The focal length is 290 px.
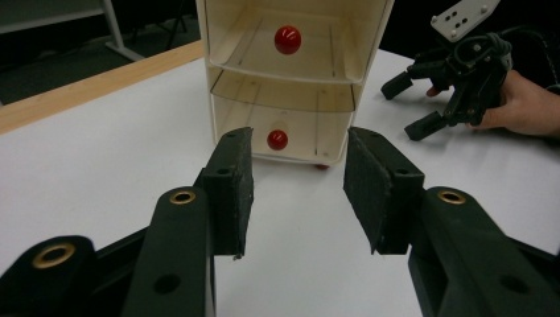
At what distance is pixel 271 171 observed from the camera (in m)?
0.288

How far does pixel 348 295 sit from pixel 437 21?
0.965 ft

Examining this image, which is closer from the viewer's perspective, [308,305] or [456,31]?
[308,305]

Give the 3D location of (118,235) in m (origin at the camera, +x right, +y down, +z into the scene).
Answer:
(-0.127, 0.060, 0.224)

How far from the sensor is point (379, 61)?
1.694 feet

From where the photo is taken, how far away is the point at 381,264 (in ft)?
0.727

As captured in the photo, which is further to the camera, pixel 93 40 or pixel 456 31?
pixel 93 40

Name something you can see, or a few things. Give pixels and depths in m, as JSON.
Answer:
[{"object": "red knob", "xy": [287, 40], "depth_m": 0.179}]

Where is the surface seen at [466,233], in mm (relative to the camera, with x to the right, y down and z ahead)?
(40, 16, 61)

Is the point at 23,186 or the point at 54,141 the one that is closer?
the point at 23,186

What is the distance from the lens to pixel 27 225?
0.223 m

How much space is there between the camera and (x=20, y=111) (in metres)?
0.343

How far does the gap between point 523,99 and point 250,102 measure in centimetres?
31.6

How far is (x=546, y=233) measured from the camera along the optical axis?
257 millimetres

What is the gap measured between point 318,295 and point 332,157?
0.403ft

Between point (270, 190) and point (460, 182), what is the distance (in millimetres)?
199

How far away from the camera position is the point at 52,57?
5.929 feet

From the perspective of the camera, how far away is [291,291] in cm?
20.1
